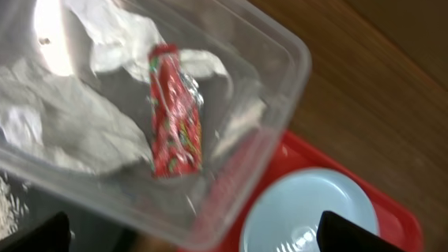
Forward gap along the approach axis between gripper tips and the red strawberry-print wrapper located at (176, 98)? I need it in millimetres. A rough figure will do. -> 180 millimeters
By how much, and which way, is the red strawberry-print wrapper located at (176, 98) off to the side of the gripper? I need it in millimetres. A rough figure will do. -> left 19 millimeters
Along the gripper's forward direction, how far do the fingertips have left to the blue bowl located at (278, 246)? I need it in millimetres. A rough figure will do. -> 152 millimeters
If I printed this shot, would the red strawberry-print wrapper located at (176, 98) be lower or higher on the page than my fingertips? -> higher
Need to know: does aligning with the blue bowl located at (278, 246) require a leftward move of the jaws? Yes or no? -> no
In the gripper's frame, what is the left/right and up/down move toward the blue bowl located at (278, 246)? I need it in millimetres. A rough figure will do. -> right 104 millimeters, down 193 millimeters
